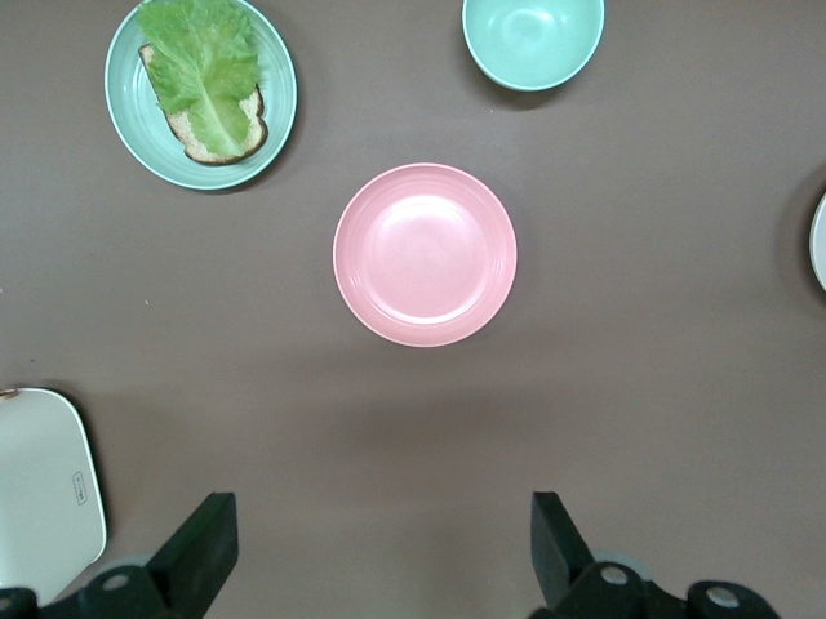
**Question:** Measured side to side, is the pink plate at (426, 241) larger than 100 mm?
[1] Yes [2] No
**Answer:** [1]

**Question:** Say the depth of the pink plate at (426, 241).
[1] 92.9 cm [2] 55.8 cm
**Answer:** [2]

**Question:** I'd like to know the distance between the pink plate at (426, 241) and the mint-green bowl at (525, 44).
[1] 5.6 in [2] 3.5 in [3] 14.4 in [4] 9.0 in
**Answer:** [4]

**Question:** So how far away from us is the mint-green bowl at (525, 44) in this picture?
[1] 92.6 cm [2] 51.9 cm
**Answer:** [2]

